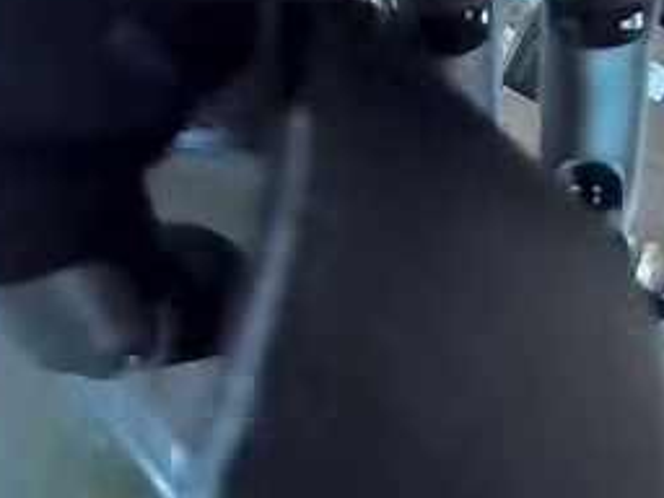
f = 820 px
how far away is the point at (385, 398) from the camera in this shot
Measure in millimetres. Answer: It's about 60mm away.
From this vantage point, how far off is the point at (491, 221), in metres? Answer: Maybe 0.072m.
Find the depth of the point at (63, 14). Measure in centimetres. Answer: I'd estimate 5.8cm.
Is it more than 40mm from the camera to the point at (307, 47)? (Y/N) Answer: Y.
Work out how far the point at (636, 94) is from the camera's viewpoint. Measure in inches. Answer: Somewhere near 4.4in.
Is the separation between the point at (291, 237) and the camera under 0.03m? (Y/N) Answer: N.
